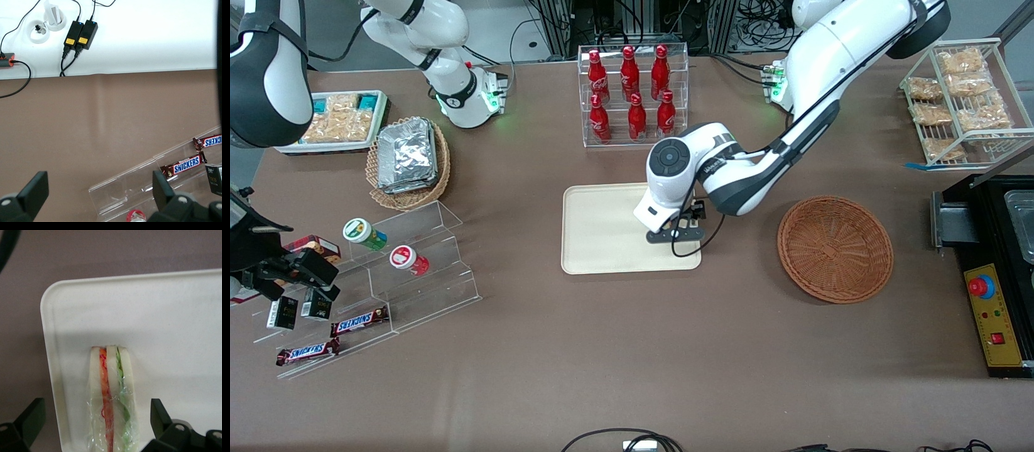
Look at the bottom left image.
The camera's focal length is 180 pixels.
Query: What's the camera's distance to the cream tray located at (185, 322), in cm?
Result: About 22.2 cm from the camera.
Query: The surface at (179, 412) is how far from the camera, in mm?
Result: It's about 247 mm away.
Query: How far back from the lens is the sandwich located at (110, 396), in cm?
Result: Maybe 19.8 cm.
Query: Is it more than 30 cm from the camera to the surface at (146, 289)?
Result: No.
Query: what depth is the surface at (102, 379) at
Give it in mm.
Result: That's 208 mm.
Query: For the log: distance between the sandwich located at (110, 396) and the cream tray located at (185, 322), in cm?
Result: Somewhere around 12.8 cm.
